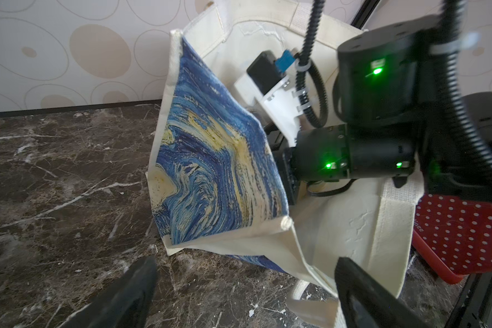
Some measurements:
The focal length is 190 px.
camera range to the canvas bag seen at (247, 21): 0.258 meters
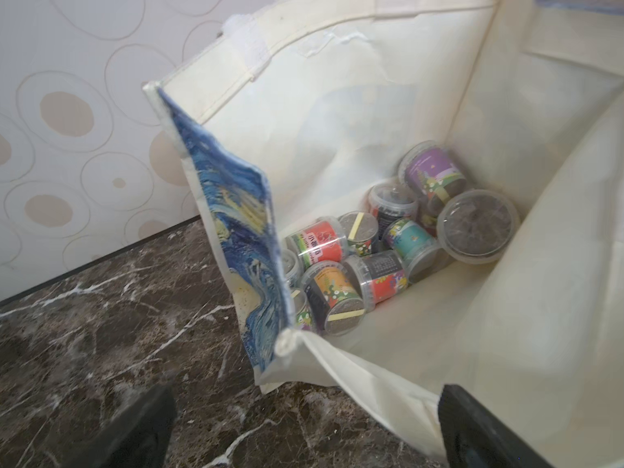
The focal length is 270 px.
camera range to the canvas bag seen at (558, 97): 0.203 meters
